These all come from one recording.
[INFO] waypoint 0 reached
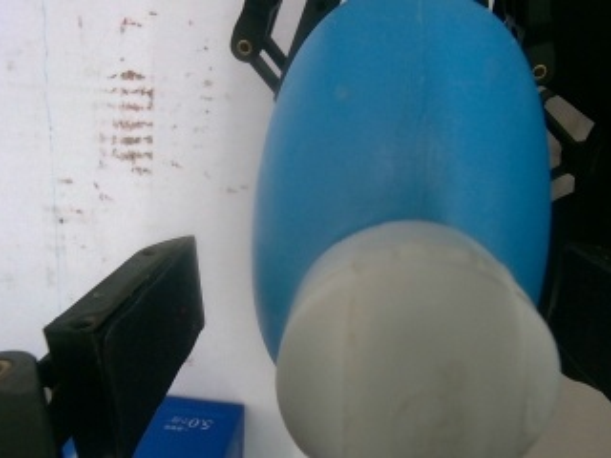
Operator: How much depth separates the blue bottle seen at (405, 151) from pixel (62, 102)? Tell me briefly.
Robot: Approximately 21.4cm.
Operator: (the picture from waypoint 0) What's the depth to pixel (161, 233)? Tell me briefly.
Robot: Pixel (161, 233) sits about 31.3cm away.
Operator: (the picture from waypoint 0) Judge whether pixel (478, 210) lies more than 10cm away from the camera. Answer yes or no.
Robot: No.
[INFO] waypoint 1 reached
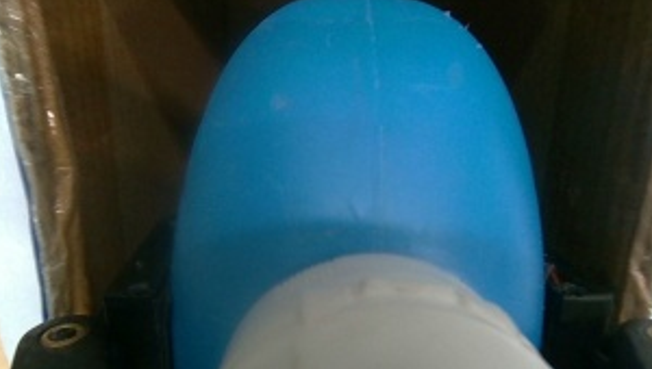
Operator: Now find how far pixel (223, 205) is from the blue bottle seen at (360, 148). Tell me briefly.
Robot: About 2.3cm.
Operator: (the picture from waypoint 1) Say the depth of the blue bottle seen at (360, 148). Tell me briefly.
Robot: It's 7.3cm away.
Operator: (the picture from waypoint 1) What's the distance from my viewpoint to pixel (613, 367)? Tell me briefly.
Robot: 7.3cm, roughly.
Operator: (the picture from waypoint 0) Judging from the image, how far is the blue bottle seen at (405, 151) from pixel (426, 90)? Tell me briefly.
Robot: Somewhere around 1.3cm.
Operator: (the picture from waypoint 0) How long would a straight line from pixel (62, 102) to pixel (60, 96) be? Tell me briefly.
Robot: About 0.4cm, straight-line.
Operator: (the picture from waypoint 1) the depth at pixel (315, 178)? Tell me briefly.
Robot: Somewhere near 7.1cm.
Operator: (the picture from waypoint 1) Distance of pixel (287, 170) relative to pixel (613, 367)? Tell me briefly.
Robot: My estimate is 5.7cm.
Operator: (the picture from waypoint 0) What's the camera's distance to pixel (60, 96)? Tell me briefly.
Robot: 29.3cm.
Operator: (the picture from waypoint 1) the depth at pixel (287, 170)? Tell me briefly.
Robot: That's 7.2cm.
